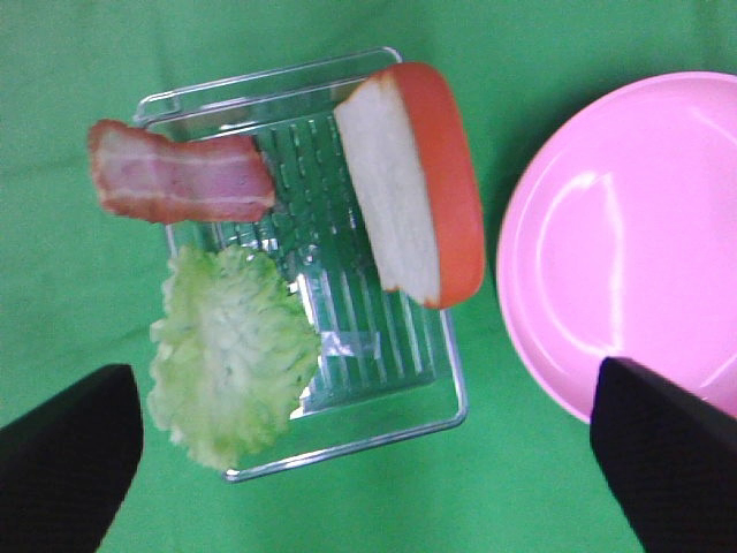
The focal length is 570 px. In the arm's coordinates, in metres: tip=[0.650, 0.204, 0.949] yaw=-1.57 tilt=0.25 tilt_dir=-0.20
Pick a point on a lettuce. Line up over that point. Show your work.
Lettuce: at (234, 363)
Going straight down, the gripper lands at: (340, 261)
Error right in the picture ≈ -0.057 m
Error up in the picture ≈ -0.054 m
Picture right, in the arm's axes = (cos(yaw), sin(yaw)) = (cos(-1.57), sin(-1.57)) = (0.001, -1.000)
Picture up, in the arm's axes = (-sin(yaw), cos(yaw)) = (1.000, 0.001)
Move = error right × picture right + error up × picture up = -0.057 × (0.001, -1.000) + (-0.054) × (1.000, 0.001) = (-0.054, 0.057) m
Goal = tip + move = (0.650, 0.204) + (-0.054, 0.057) = (0.596, 0.261) m
Length of the move = √((-0.054)² + 0.057²) = 0.079 m
Lined up to begin with (within 0.02 m)? 0.079 ≥ 0.02, so no
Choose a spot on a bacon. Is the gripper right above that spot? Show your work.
Bacon: at (150, 177)
Going straight down, the gripper lands at: (340, 261)
Error right in the picture ≈ -0.092 m
Error up in the picture ≈ 0.046 m
Picture right, in the arm's axes = (cos(yaw), sin(yaw)) = (cos(-1.57), sin(-1.57)) = (0.001, -1.000)
Picture up, in the arm's axes = (-sin(yaw), cos(yaw)) = (1.000, 0.001)
Move = error right × picture right + error up × picture up = -0.092 × (0.001, -1.000) + 0.046 × (1.000, 0.001) = (0.046, 0.092) m
Goal = tip + move = (0.650, 0.204) + (0.046, 0.092) = (0.696, 0.296) m
Length of the move = √(0.046² + 0.092²) = 0.103 m
Lined up (within 0.02 m)? 0.103 ≥ 0.02, so no
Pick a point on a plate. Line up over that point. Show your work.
Plate: at (617, 252)
Going straight down, the gripper lands at: (340, 261)
Error right in the picture ≈ 0.167 m
Error up in the picture ≈ 0.008 m
Picture right, in the arm's axes = (cos(yaw), sin(yaw)) = (cos(-1.57), sin(-1.57)) = (0.001, -1.000)
Picture up, in the arm's axes = (-sin(yaw), cos(yaw)) = (1.000, 0.001)
Move = error right × picture right + error up × picture up = 0.167 × (0.001, -1.000) + 0.008 × (1.000, 0.001) = (0.008, -0.167) m
Goal = tip + move = (0.650, 0.204) + (0.008, -0.167) = (0.658, 0.037) m
Length of the move = √(0.008² + (-0.167)²) = 0.167 m
Lined up to begin with (within 0.02 m)? 0.167 ≥ 0.02, so no
